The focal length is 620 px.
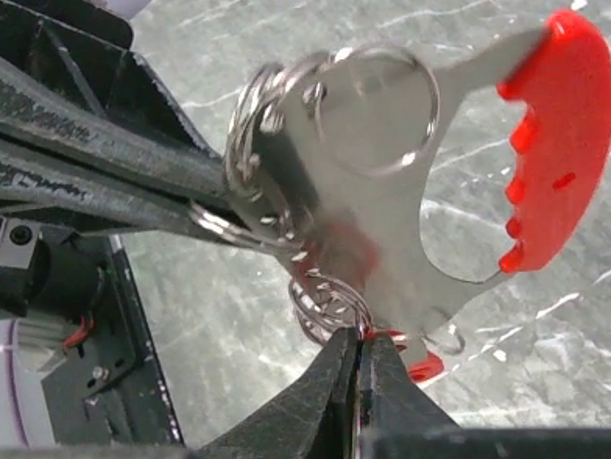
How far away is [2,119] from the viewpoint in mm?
125

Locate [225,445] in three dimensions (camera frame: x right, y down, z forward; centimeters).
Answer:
(-1.0, 2.8, 8.0)

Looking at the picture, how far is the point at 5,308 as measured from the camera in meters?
0.49

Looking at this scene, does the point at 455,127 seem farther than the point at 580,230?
Yes

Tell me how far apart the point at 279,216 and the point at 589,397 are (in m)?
0.30

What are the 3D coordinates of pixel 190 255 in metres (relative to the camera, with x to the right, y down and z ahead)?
(-0.098, 0.023, 0.551)

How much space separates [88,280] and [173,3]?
30.1 cm

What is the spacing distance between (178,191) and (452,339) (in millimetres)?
311

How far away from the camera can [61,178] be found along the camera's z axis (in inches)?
5.00

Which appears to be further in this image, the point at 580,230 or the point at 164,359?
the point at 164,359

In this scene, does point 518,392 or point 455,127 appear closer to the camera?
point 518,392

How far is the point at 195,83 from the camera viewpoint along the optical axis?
0.61m

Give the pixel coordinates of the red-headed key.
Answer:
(424, 367)

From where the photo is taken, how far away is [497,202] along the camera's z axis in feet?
1.36

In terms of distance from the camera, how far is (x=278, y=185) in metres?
0.13

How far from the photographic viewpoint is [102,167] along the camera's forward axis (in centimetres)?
12.7

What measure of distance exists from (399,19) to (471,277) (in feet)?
0.76

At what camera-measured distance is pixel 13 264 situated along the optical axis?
48.3 cm
